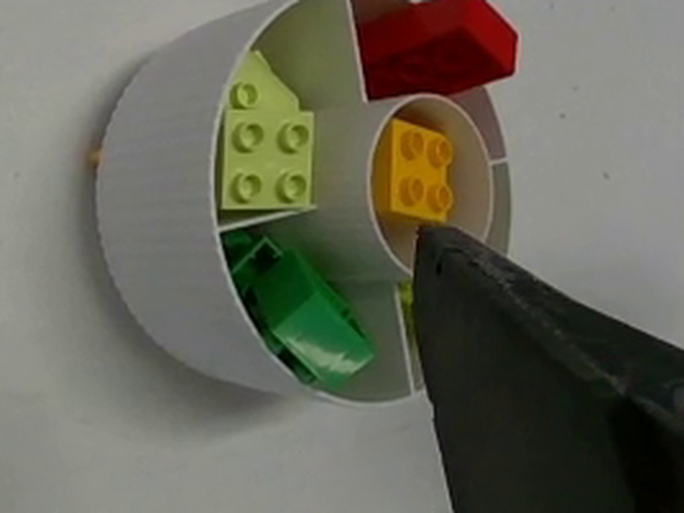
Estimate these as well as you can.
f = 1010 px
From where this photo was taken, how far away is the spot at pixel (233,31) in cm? About 32.9 cm from the camera.
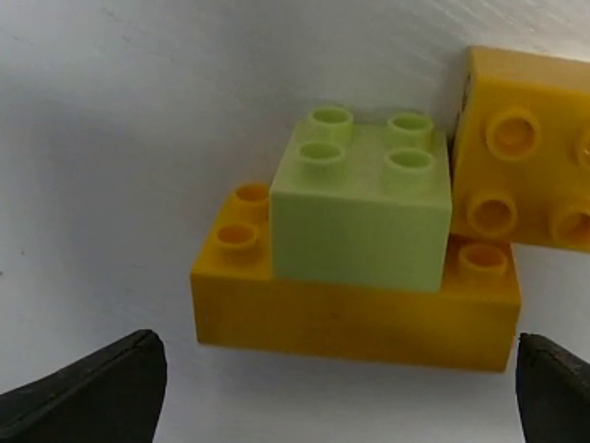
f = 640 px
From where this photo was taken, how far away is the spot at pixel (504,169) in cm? About 11.3 cm from the camera.
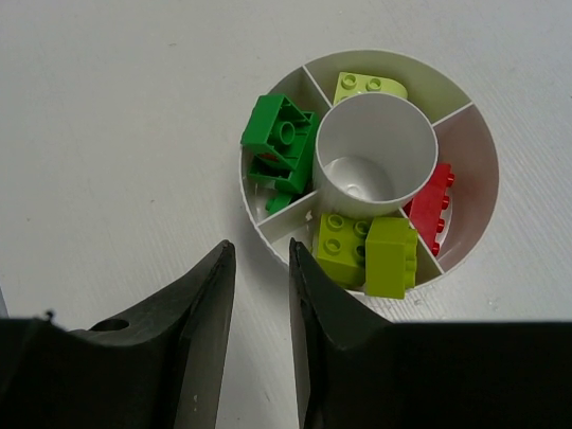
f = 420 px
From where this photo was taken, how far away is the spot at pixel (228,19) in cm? About 37.0 cm from the camera.
